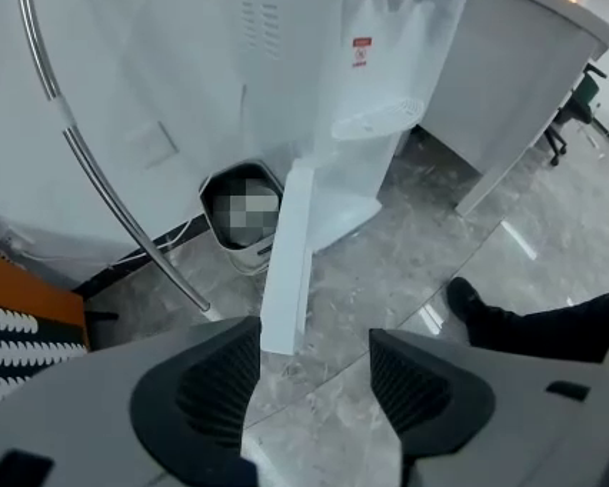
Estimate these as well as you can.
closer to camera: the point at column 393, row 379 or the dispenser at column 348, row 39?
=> the point at column 393, row 379
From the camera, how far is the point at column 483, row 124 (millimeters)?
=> 496 mm.
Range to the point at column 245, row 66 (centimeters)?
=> I'd say 33.8 cm.
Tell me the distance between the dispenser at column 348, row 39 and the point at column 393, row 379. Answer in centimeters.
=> About 32.8 cm.
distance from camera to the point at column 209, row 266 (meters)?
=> About 0.686 m.
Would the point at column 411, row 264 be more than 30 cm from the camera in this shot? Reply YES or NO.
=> YES
